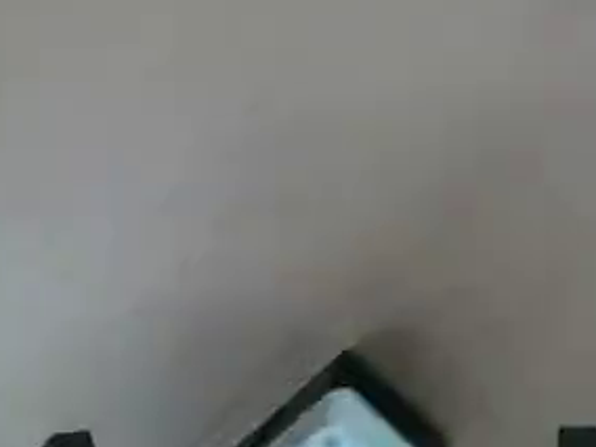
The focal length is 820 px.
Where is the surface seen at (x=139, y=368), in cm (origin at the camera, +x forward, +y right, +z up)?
(40.0, -7.4, -6.7)

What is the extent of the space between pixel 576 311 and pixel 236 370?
15.8cm

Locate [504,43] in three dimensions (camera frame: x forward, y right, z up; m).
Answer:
(0.323, 0.085, 0.074)

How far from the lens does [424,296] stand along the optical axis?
36.4cm

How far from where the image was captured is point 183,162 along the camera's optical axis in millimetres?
364

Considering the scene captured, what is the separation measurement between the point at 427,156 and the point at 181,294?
0.13 m

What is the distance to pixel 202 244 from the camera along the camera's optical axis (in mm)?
374

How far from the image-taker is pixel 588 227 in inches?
13.42

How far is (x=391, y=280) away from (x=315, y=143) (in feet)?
0.23

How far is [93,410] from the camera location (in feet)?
1.35

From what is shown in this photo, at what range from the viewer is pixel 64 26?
35.4 cm

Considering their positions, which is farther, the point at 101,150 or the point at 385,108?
the point at 101,150

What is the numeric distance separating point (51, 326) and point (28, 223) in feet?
0.17

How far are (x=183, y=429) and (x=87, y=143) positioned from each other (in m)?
0.14

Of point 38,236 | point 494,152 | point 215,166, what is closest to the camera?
point 494,152

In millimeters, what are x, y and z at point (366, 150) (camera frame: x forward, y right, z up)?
(347, 30, 32)

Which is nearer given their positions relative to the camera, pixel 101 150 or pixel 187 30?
pixel 187 30

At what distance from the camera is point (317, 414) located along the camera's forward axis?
1.095 feet

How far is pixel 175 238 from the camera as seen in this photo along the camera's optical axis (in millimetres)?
376

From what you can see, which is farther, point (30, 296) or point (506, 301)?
point (30, 296)

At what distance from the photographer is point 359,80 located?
0.34 m

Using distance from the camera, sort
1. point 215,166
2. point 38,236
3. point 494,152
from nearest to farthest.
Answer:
point 494,152 → point 215,166 → point 38,236

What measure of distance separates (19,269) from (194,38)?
0.14 meters
